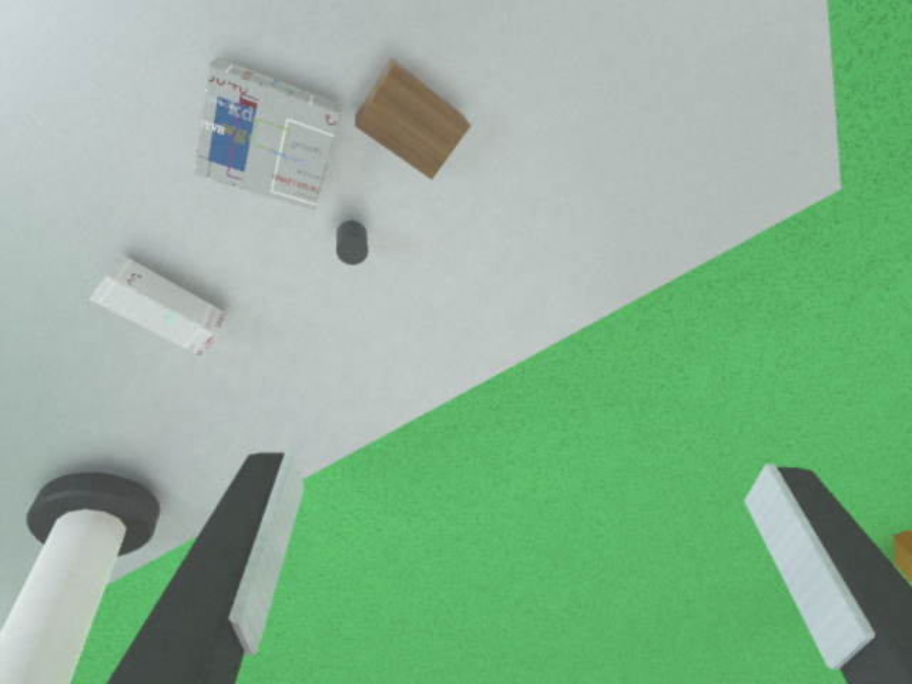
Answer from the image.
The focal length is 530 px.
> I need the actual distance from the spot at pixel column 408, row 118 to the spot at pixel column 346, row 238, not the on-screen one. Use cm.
7.6
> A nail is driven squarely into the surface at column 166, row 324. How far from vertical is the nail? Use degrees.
0
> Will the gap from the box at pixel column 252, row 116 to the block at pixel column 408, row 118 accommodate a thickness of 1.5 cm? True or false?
false
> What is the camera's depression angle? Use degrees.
52
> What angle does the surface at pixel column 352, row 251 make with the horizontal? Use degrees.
0
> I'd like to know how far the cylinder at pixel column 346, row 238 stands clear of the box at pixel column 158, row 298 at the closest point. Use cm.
9.1
